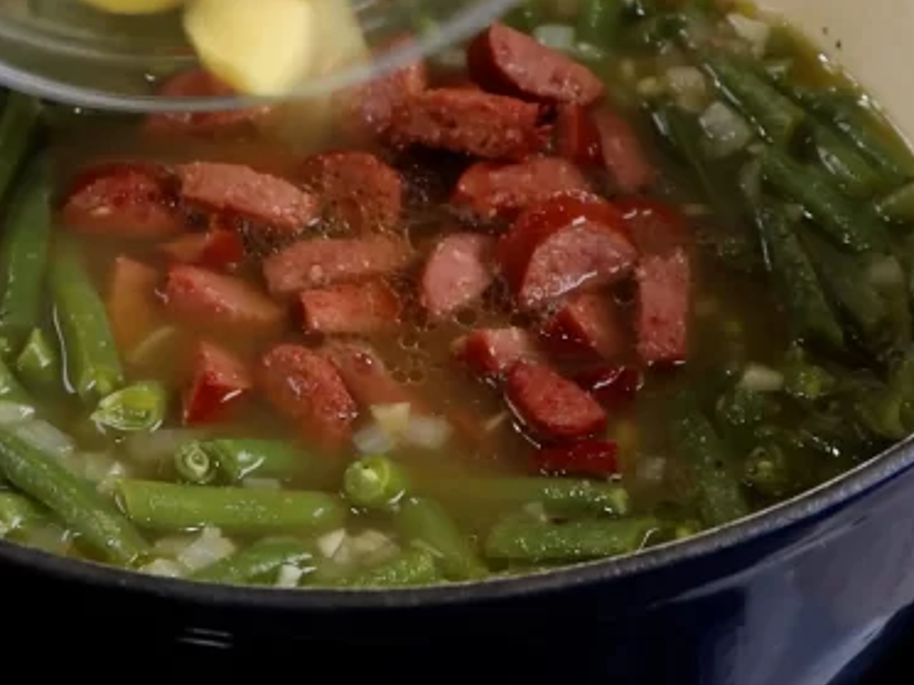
Quick one: depth of the green bean at 229,509? [centimetres] Answer: 49.7 centimeters
How long is the sliced sausage at 335,263, measured along its longest visible side? [centimetres] Answer: 2.9 centimeters
How much distance separates the camera from the sliced sausage at 335,263? [centimetres] Answer: 53.6 centimeters
